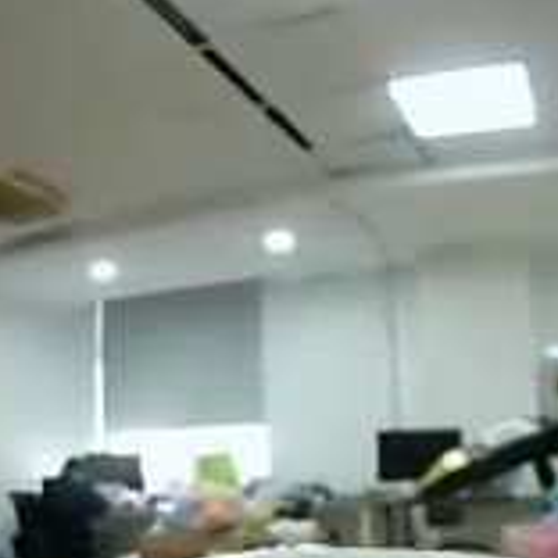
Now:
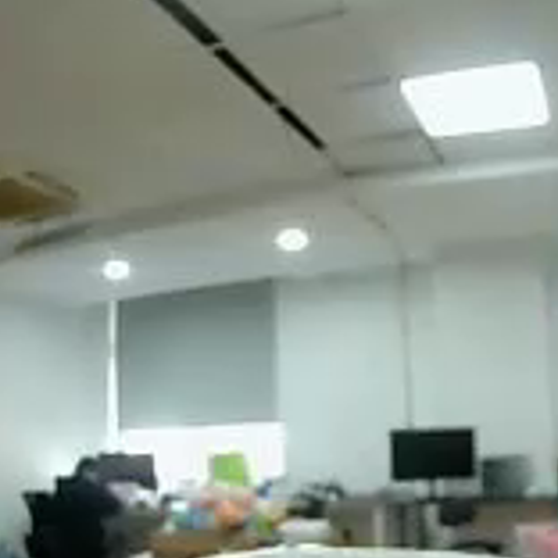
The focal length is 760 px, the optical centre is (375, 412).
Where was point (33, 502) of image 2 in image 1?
[20, 503]
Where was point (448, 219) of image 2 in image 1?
[435, 221]
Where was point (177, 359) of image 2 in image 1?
[163, 360]
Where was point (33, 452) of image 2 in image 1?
[20, 453]
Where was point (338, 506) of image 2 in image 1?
[324, 506]
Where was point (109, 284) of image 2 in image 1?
[95, 285]
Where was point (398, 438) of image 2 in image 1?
[385, 439]
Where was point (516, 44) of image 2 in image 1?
[505, 46]
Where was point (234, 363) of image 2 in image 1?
[220, 364]
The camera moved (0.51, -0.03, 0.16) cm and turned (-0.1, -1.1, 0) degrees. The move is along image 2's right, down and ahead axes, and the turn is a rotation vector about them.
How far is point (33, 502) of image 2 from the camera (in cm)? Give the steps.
Match in image 1: (20, 503)
Lens distortion: too large to triangulate
Estimated depth ~ 523.4 cm
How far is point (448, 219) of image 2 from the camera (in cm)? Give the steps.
Match in image 1: (435, 221)
Lens distortion: too large to triangulate
Estimated depth ~ 469.3 cm
